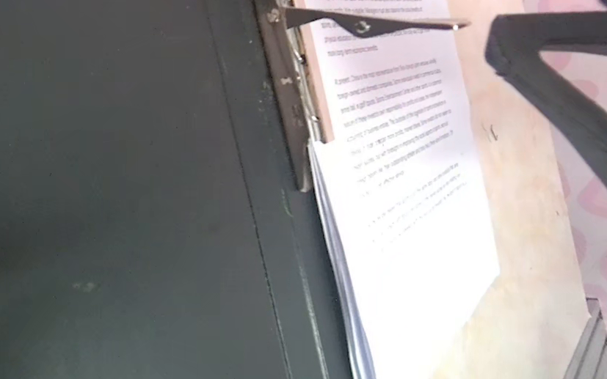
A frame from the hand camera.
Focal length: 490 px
Point (580,247) sits 746 millimeters from the camera.
The range from the camera to point (438,361) is 316 millimeters.
The distance between the lens and point (533,28) is 189 millimeters.
The vector from point (438,361) to point (506,346) has a length of 126 millimeters.
